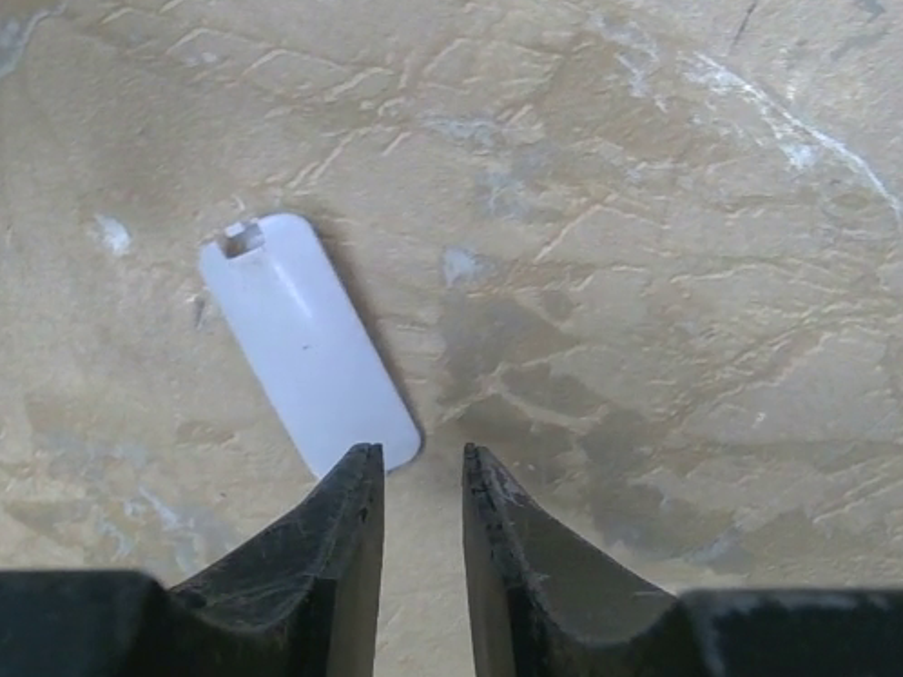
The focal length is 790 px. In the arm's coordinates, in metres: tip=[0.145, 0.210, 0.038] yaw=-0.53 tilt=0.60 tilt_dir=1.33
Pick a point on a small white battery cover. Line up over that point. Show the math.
Small white battery cover: at (271, 276)
Spot straight below the gripper: (444, 421)
Gap right in the image ≈ -0.037 m
Gap up in the image ≈ 0.032 m
Image right, in the arm's axes = (cos(yaw), sin(yaw)) = (cos(-0.53), sin(-0.53)) = (0.863, -0.506)
Image up, in the arm's axes = (-sin(yaw), cos(yaw)) = (0.506, 0.863)
Move = gap right × image right + gap up × image up = -0.037 × (0.863, -0.506) + 0.032 × (0.506, 0.863) = (-0.016, 0.046) m
Goal = tip + move = (0.145, 0.210) + (-0.016, 0.046) = (0.129, 0.256) m
Distance to move = √((-0.016)² + 0.046²) = 0.049 m
Lined up already (within 0.02 m)? 0.049 ≥ 0.02, so no
